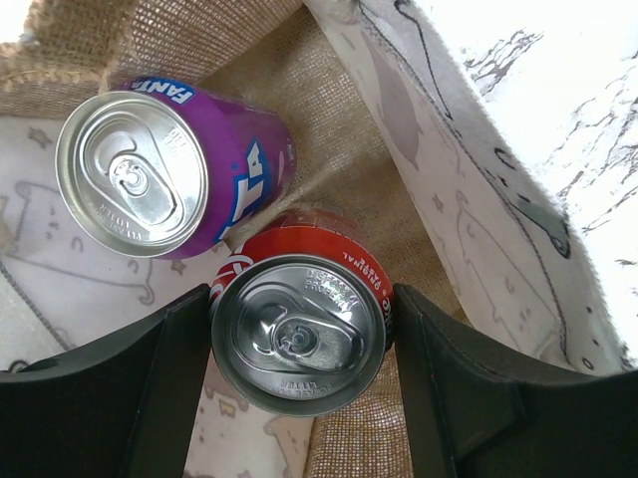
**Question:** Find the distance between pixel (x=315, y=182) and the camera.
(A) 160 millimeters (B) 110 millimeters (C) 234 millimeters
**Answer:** (C) 234 millimeters

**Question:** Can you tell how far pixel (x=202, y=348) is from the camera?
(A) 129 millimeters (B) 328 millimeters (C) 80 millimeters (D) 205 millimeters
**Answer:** (A) 129 millimeters

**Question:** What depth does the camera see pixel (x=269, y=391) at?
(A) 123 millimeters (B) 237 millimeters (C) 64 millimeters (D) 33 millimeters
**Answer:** (A) 123 millimeters

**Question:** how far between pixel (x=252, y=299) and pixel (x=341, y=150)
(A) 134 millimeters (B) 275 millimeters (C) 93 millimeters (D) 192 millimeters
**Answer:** (A) 134 millimeters

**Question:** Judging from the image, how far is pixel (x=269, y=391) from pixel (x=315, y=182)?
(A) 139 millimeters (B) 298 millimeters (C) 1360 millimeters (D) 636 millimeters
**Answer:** (A) 139 millimeters

